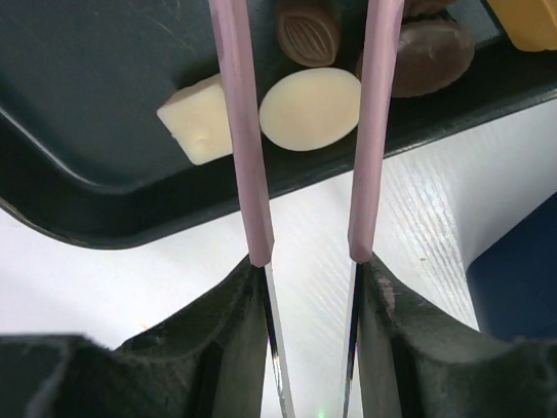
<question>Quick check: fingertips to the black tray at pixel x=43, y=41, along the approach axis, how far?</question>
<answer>0.063 m</answer>
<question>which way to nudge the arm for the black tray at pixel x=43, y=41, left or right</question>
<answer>left</answer>
